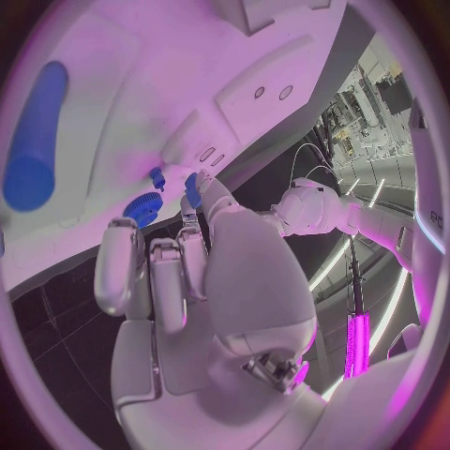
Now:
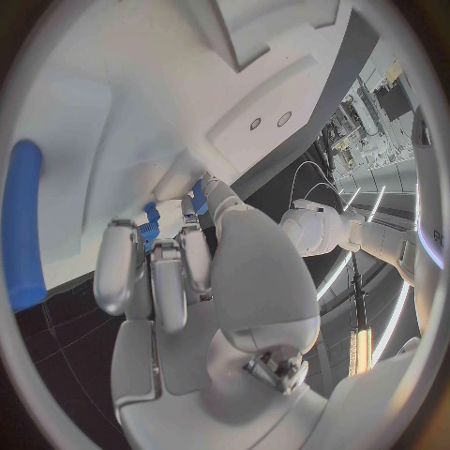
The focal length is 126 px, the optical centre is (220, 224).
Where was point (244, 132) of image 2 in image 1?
[249, 100]
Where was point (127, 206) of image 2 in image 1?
[133, 168]
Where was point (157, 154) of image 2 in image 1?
[168, 111]
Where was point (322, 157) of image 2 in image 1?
[322, 143]
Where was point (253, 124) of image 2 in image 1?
[257, 92]
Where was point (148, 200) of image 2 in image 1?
[155, 163]
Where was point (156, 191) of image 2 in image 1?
[163, 153]
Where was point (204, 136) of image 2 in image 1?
[212, 99]
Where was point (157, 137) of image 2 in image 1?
[170, 93]
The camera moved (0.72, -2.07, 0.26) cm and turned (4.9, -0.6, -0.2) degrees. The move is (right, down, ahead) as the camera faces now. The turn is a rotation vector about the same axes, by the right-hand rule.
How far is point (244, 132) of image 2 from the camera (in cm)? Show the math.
Match in image 1: (249, 100)
Lens distortion: too large to triangulate
Estimated depth ≈ 10.5 cm
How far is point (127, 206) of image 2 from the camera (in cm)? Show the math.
Match in image 1: (133, 168)
Lens distortion: too large to triangulate
Estimated depth ≈ 10.0 cm
